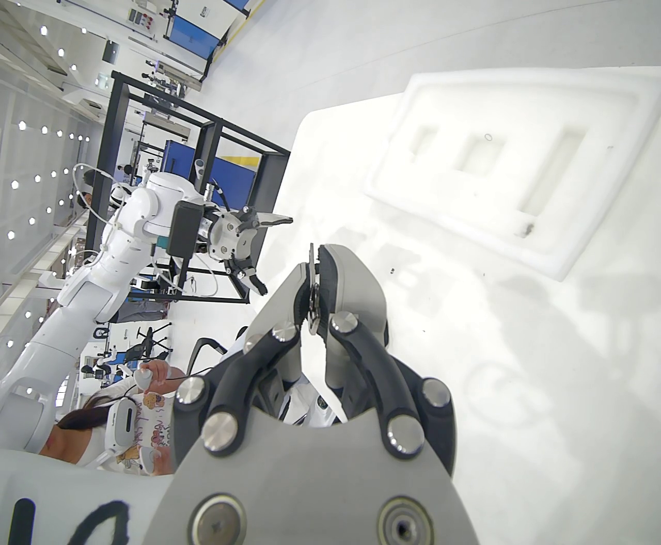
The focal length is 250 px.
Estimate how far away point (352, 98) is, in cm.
140.6
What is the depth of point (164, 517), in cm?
4.2
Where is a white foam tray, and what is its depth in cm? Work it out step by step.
Pixel: (519, 161)
Opposite edges: (471, 239), (547, 69)
Span in pixels = √((547 − 471)² + (239 − 69)²) = 186 px
Actual span ≈ 20.0 cm
Distance from the camera = focal length × actual span / span in pixels = 250 × 20.0 / 186 = 26.9 cm
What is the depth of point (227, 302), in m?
1.206
